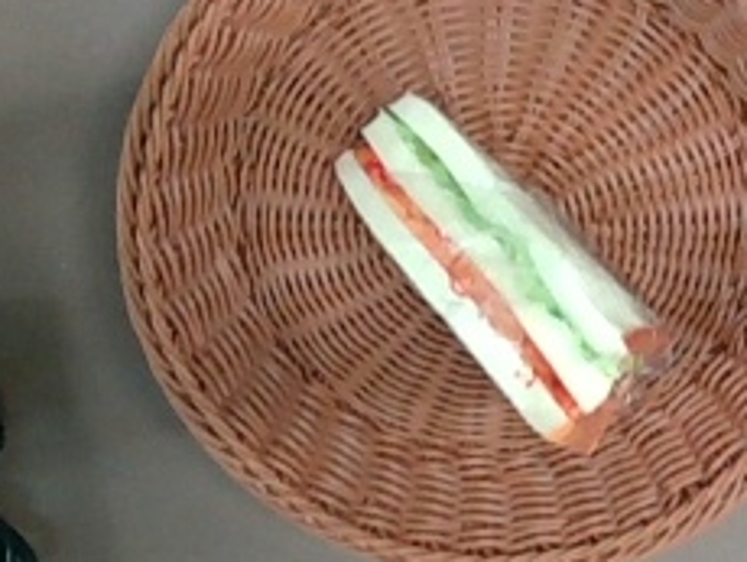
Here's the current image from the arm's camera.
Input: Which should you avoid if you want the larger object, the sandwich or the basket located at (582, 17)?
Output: the sandwich
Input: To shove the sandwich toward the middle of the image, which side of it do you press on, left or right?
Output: right
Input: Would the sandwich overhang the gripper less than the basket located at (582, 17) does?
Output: yes
